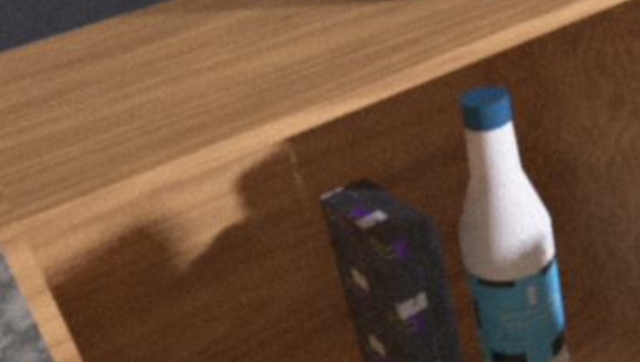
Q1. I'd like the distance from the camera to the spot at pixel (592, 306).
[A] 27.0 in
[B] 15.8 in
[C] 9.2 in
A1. [A] 27.0 in

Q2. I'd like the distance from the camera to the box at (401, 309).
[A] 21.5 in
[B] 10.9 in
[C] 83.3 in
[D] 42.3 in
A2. [A] 21.5 in

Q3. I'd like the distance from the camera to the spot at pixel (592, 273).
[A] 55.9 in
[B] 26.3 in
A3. [B] 26.3 in

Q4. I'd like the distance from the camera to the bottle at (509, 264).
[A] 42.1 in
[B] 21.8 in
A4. [B] 21.8 in

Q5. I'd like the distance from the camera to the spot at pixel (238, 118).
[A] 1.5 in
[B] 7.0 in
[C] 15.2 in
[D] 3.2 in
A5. [C] 15.2 in

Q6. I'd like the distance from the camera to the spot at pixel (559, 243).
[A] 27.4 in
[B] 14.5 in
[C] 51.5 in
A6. [A] 27.4 in

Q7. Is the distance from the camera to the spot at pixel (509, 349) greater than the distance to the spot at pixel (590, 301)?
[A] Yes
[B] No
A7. [B] No

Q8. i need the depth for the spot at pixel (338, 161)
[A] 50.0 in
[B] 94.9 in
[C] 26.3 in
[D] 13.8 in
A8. [C] 26.3 in

